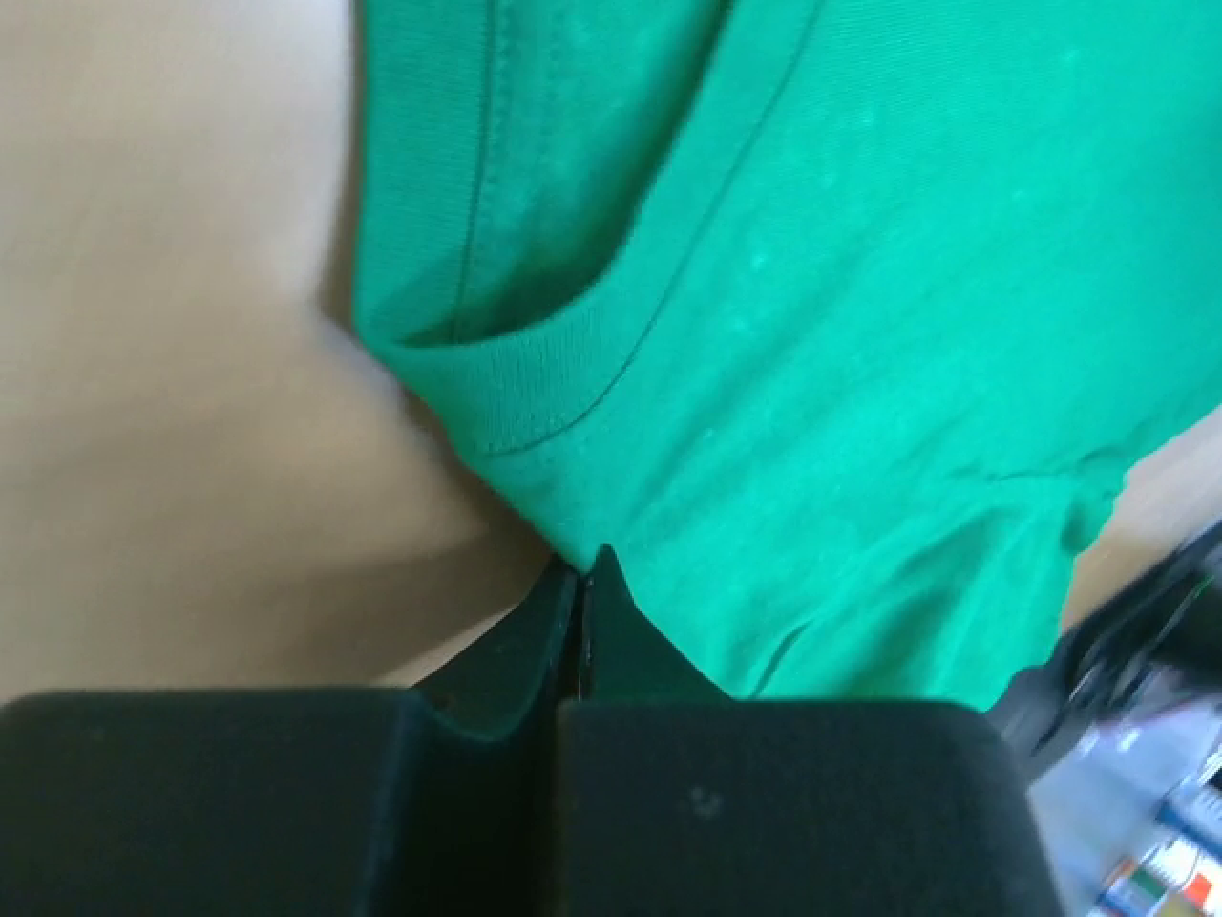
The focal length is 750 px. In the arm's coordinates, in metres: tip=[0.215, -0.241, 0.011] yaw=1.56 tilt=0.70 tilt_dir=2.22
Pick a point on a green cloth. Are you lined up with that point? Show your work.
Green cloth: pixel (804, 304)
Going straight down, the gripper lands at: (587, 550)
Error right in the image ≈ 0.054 m
Error up in the image ≈ 0.042 m
Image right, in the arm's axes = (cos(yaw), sin(yaw)) = (cos(1.56), sin(1.56)) = (0.011, 1.000)
Image up, in the arm's axes = (-sin(yaw), cos(yaw)) = (-1.000, 0.011)
Move = error right × image right + error up × image up = 0.054 × (0.011, 1.000) + 0.042 × (-1.000, 0.011) = (-0.041, 0.054) m
New position = tip + move = (0.215, -0.241) + (-0.041, 0.054) = (0.174, -0.187) m
Length of the move = √((-0.041)² + 0.054²) = 0.068 m
Lined up (within 0.02 m)? 0.068 ≥ 0.02, so no
